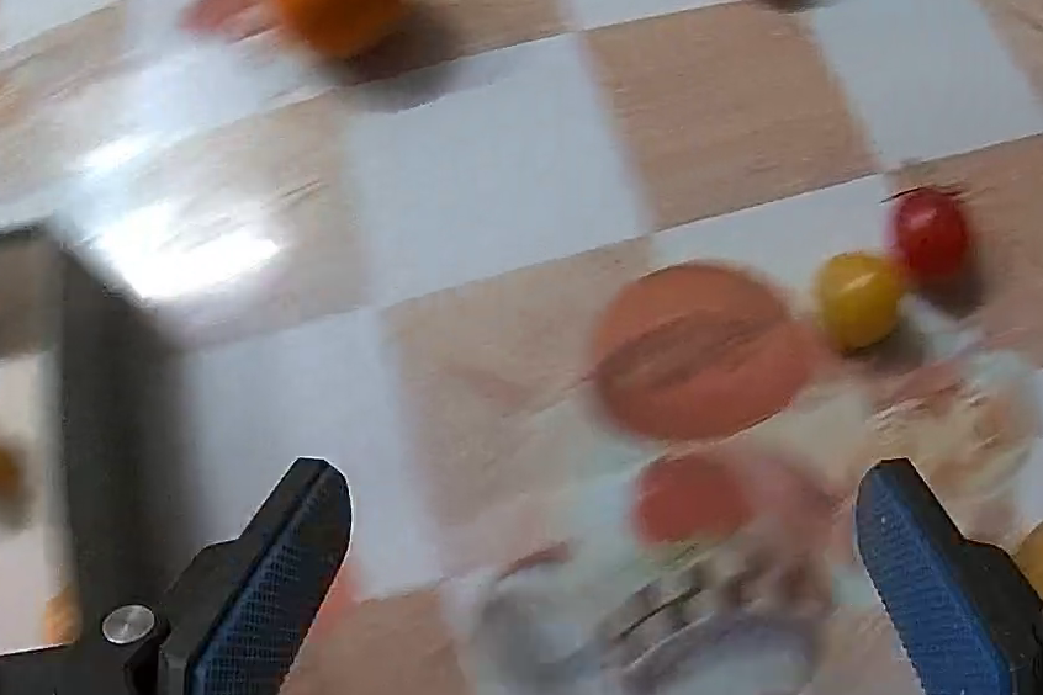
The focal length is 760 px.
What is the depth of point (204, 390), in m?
0.16
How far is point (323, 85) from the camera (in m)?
0.19
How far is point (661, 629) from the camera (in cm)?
14.8
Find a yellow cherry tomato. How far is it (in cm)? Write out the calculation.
Pixel: (858, 291)
Edges: (859, 253), (859, 349)
Apparent size = 349 - 253 = 96 px
Actual size ≈ 2.2 cm
Distance = focal length × actual size / apparent size = 760 × 2.2 / 96 = 17.4 cm
